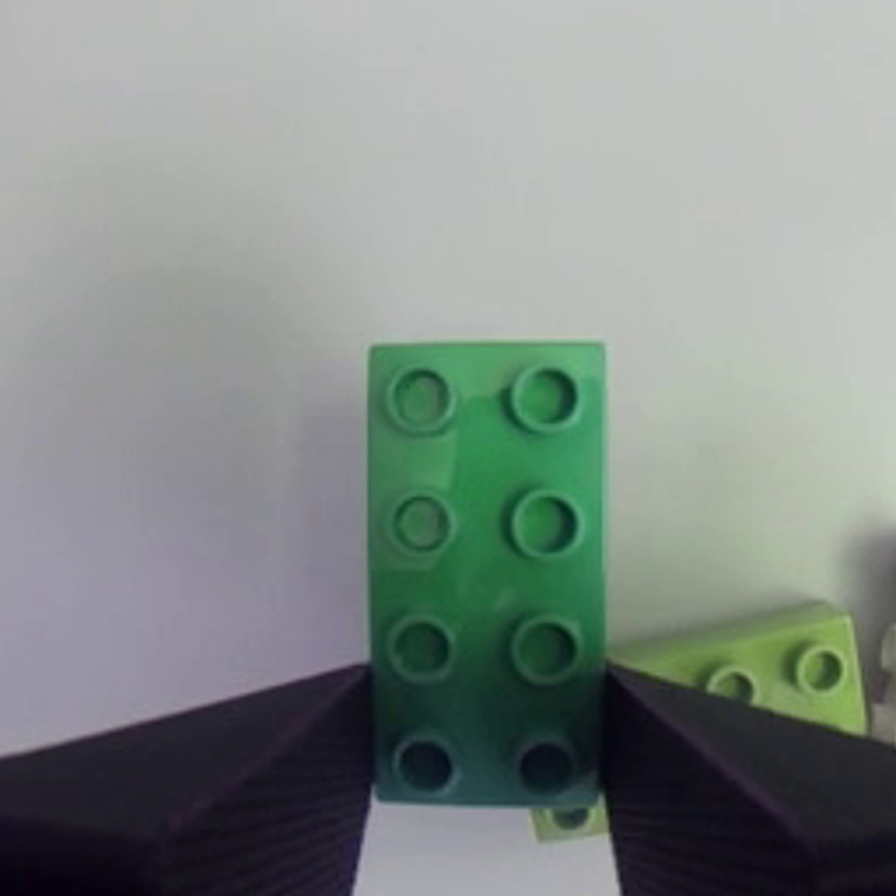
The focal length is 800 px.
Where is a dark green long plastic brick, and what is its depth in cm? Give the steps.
Location: (488, 516)
Edge pixels: (488, 344), (488, 806)
Size in the image = 806 - 344 = 462 px
Real size ~ 6.5 cm
Depth = focal length * real size / size in the image = 800 * 6.5 / 462 = 11.3 cm
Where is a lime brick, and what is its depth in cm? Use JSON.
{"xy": [757, 663], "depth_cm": 12.9}
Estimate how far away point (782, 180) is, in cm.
14.7
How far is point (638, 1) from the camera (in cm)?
15.3
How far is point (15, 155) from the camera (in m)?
0.183
